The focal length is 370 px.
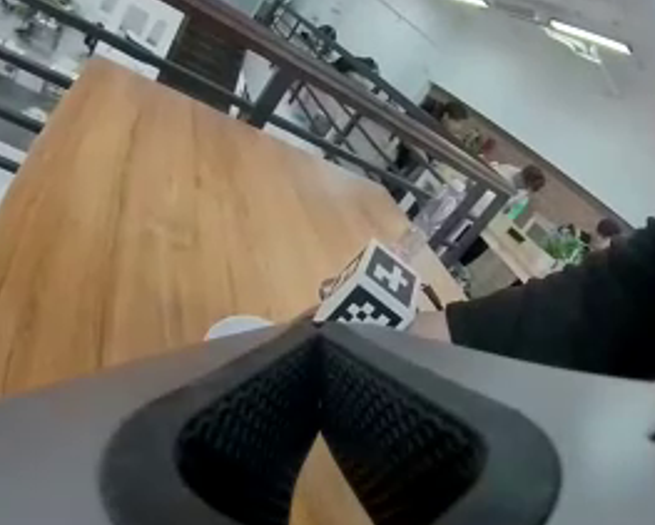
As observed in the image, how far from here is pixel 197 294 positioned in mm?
393

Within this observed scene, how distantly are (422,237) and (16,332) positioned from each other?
0.683 m

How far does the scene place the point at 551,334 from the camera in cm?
31.5

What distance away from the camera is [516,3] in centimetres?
340.7

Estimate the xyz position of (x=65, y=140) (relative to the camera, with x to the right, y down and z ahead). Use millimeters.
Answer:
(-328, -132, 397)

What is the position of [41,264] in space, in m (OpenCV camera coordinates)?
(-0.244, 0.017, 0.288)

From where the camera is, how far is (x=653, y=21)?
1.033 meters

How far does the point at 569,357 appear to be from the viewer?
0.307 metres

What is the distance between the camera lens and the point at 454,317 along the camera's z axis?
0.365 metres

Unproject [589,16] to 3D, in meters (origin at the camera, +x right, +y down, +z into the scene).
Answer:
(2.627, -2.206, 2.694)

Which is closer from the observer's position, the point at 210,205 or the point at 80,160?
the point at 80,160

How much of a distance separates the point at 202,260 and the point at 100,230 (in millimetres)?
118

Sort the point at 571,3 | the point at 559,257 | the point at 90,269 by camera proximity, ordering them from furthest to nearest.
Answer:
the point at 571,3
the point at 559,257
the point at 90,269

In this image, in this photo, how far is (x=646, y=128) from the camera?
2.979 m

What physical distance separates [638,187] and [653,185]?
0.149 meters

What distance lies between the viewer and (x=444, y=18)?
485.7cm

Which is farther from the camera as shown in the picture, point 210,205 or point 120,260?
point 210,205

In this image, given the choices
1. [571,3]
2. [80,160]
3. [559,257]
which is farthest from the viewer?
[571,3]

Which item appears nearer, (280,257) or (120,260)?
(120,260)

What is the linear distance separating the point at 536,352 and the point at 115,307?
365 millimetres

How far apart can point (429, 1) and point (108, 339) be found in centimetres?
619.8

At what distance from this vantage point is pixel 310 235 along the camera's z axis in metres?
0.628

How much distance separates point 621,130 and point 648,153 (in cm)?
37.7
